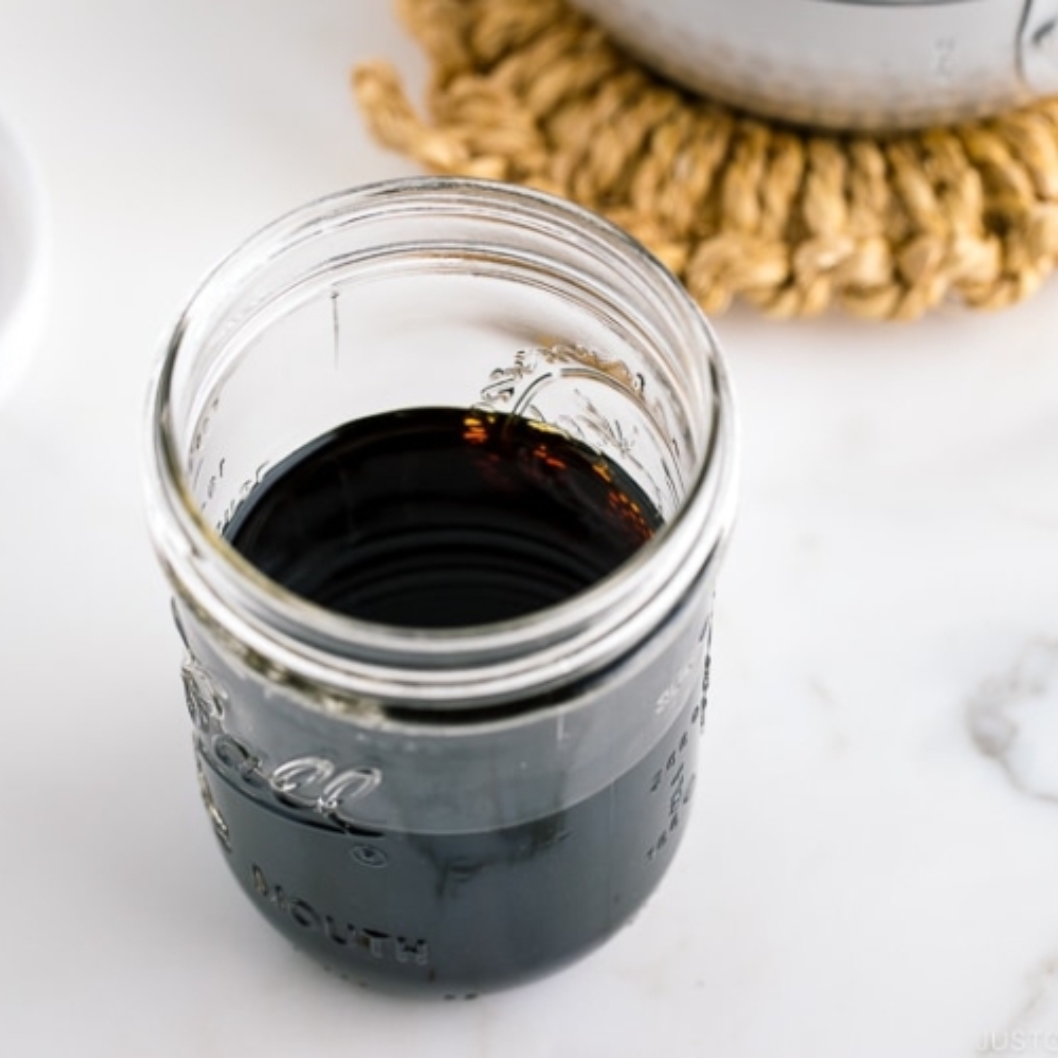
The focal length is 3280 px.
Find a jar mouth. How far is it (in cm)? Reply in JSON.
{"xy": [447, 648], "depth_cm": 47.4}
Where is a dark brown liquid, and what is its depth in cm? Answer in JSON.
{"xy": [449, 570], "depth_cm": 53.8}
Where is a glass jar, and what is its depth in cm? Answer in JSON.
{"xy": [441, 718], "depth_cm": 48.8}
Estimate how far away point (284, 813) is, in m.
0.524
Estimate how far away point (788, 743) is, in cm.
59.9
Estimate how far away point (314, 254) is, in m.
0.541
